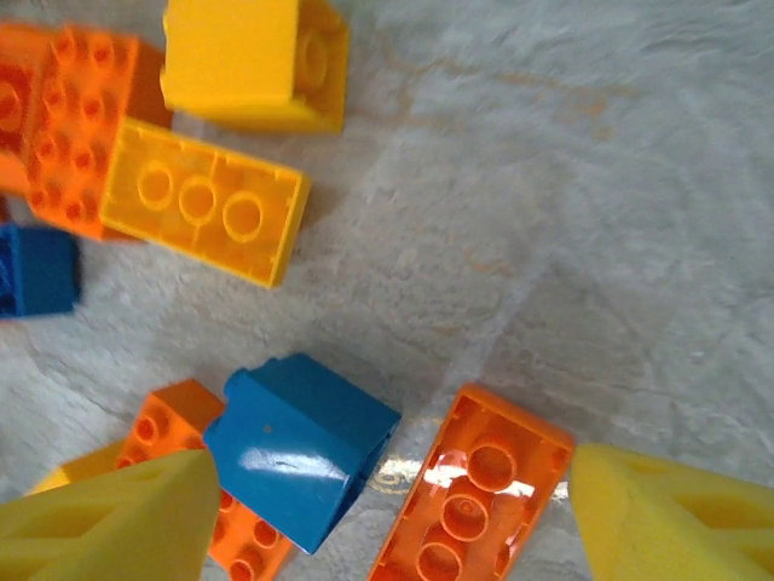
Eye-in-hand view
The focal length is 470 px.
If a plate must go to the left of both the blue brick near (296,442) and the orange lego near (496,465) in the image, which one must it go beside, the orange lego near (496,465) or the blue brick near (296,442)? The blue brick.
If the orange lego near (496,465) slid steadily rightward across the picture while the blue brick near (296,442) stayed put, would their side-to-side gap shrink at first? No.
